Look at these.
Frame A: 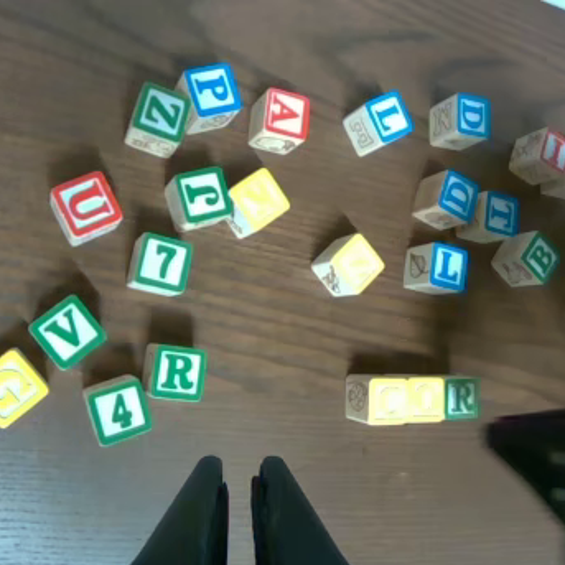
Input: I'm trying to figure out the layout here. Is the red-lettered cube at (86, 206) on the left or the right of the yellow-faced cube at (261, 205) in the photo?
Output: Left.
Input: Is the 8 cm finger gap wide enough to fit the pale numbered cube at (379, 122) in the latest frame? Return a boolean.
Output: True
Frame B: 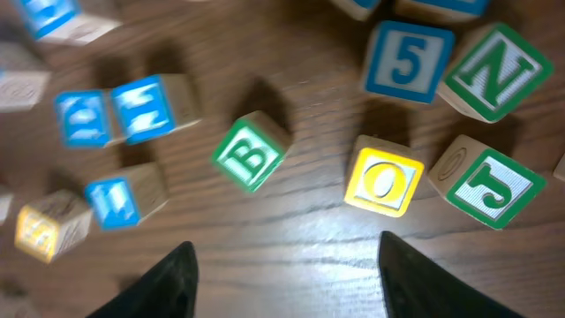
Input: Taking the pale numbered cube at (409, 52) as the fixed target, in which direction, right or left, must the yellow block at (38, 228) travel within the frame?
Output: Right.
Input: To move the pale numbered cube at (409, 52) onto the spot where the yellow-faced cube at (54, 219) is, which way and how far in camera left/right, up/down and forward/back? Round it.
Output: Left: 21 cm, down: 9 cm, forward: 8 cm.
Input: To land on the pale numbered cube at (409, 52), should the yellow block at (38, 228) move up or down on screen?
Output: Up.
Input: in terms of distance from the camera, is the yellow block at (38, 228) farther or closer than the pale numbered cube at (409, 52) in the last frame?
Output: Farther.
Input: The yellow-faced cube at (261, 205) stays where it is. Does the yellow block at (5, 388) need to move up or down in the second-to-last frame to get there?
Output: Up.
